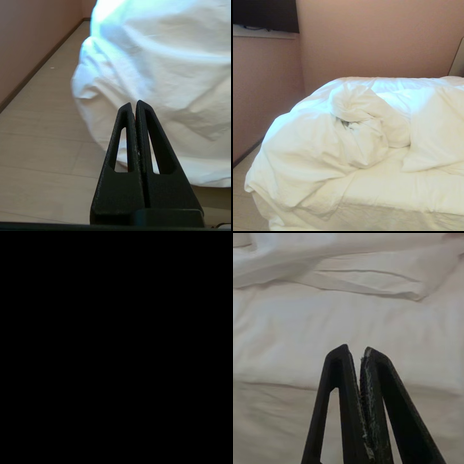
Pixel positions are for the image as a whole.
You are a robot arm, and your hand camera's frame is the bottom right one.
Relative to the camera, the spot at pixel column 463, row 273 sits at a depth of 48.6 centimetres.
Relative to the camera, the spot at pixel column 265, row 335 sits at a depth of 39.7 centimetres.
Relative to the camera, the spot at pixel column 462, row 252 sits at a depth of 50.6 centimetres.
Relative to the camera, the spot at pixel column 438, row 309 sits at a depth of 41.3 centimetres.
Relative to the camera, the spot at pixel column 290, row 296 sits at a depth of 43.7 centimetres.
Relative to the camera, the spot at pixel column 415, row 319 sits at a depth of 40.2 centimetres.
